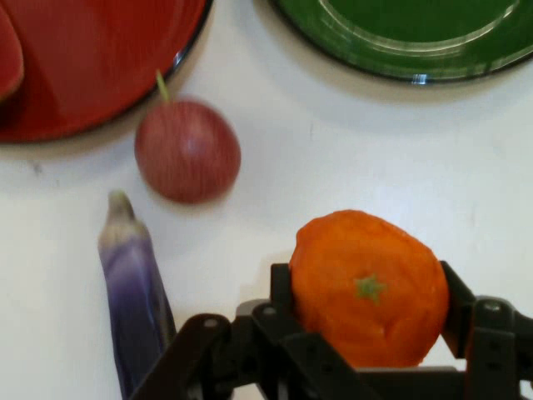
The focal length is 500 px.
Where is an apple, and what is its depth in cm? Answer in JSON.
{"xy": [188, 149], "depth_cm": 28.4}
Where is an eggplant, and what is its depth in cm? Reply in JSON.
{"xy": [134, 291], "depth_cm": 28.5}
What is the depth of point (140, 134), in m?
0.29
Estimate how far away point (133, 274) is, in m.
0.29
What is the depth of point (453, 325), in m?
0.15
